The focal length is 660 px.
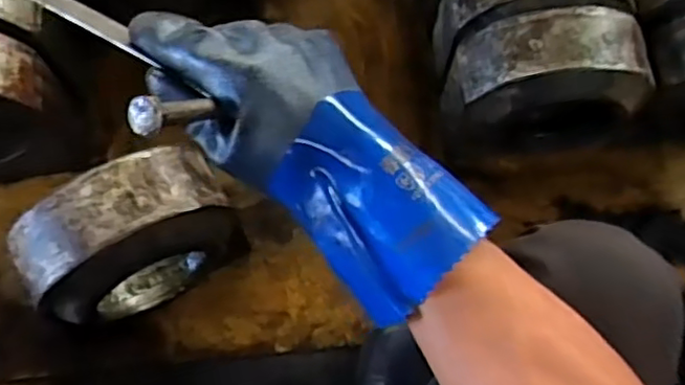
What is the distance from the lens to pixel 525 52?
0.743 m

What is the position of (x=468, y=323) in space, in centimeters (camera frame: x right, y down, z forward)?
(6.5, 6.8, 33.9)

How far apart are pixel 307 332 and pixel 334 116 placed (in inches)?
21.62

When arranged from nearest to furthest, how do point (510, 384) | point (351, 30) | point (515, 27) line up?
point (510, 384), point (515, 27), point (351, 30)

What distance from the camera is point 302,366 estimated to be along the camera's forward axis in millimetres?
831

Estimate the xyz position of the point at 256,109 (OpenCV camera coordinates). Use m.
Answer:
(-0.045, -0.043, 0.347)

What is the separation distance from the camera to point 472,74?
0.777 m

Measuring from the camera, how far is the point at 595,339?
0.348m

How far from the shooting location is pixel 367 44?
3.252 feet

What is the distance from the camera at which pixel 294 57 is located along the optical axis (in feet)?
1.185

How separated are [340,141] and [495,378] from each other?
14.6 cm

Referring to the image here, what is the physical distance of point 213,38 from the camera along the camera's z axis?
36.2cm

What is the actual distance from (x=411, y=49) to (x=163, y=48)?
0.662 metres

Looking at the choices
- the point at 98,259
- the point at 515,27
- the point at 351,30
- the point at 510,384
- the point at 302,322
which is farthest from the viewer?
the point at 351,30

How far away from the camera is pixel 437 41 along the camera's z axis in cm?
94.7

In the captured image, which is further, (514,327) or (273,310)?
(273,310)

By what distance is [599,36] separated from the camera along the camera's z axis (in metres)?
0.750

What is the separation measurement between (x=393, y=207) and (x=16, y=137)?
2.426 ft

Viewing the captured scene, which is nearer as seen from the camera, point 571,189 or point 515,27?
point 515,27

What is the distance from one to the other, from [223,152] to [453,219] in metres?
0.130

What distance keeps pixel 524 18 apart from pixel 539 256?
446mm

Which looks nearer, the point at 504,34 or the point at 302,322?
the point at 504,34

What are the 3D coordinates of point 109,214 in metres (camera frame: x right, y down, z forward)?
(-0.226, 0.022, 0.647)
